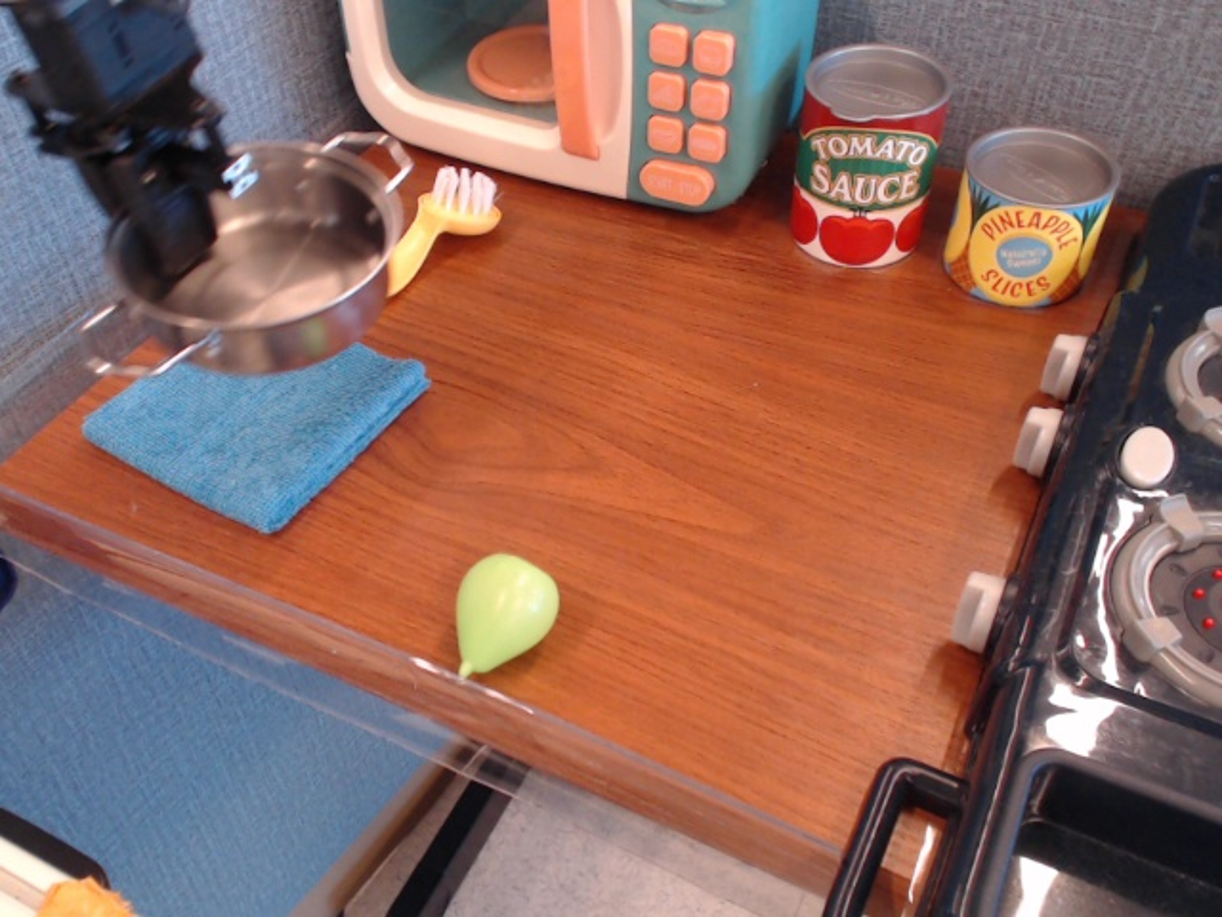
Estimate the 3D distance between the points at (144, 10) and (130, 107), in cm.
3.2
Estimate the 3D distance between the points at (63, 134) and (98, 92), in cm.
5.4
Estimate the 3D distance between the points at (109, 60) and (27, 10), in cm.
2.6
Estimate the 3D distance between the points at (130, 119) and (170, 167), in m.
0.021
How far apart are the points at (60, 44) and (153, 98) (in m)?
0.031
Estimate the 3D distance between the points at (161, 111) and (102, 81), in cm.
2.0
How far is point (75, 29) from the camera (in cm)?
36.4
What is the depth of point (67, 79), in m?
0.380
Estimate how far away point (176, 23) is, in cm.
39.5
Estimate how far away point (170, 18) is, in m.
0.392
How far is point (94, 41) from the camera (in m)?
0.370
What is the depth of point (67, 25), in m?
0.362
